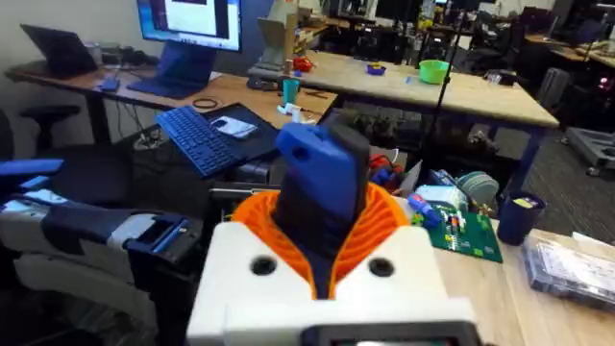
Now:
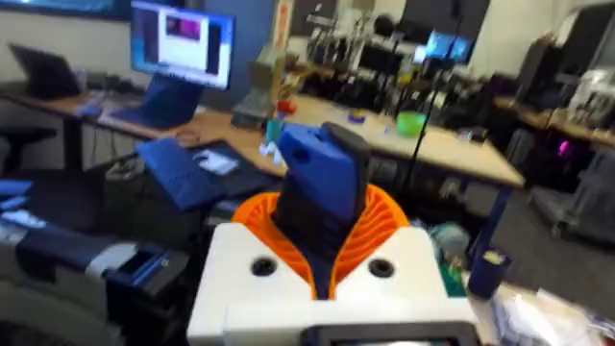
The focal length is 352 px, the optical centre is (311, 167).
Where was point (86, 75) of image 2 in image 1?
[100, 49]
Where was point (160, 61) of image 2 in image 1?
[170, 28]
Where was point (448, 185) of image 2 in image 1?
[476, 132]
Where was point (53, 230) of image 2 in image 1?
[75, 205]
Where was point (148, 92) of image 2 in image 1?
[162, 61]
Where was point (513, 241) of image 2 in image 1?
[548, 181]
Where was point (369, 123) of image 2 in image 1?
[389, 73]
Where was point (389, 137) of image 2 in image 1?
[411, 87]
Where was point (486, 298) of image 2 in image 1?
[516, 245]
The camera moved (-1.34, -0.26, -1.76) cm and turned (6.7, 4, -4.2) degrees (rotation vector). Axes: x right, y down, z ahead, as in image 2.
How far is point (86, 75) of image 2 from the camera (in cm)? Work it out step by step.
Same point in image 1: (100, 49)
Lens distortion: small
Without the rotation = (100, 49) rotated by (-6.7, -4, 4.2) degrees = (81, 73)
Shift in x = 81 − 86 = -5 px, too small to triangulate
Depth ≈ 201.5 cm
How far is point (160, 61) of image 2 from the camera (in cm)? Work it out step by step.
Same point in image 1: (170, 28)
Lens distortion: small
Without the rotation = (170, 28) rotated by (-6.7, -4, 4.2) degrees = (156, 60)
Shift in x = 156 − 160 = -4 px, too small to triangulate
Depth ≈ 193.0 cm
